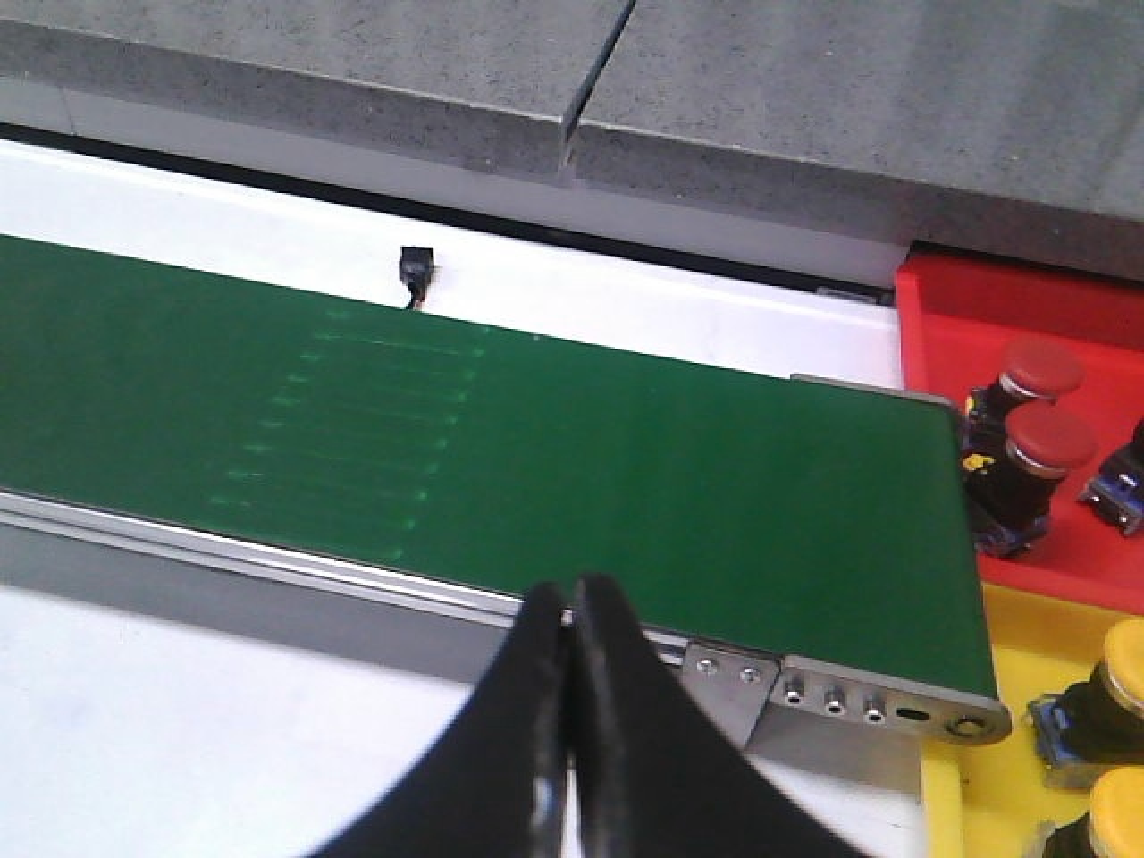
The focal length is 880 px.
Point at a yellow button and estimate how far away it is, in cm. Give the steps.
Pixel: (1127, 635)
Opposite edges: (1123, 621), (1123, 689)
Apparent span = 689 - 621 = 68 px
Physical span: about 2.5 cm
Depth = focal length * physical span / apparent span = 880 * 2.5 / 68 = 32.4 cm
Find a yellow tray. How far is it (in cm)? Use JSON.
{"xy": [987, 796], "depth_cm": 35.3}
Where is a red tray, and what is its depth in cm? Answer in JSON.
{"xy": [962, 308], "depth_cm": 56.7}
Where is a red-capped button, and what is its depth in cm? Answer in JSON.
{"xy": [1046, 433], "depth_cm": 39.2}
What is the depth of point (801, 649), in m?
0.32
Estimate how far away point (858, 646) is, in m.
0.32
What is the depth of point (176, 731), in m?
0.35
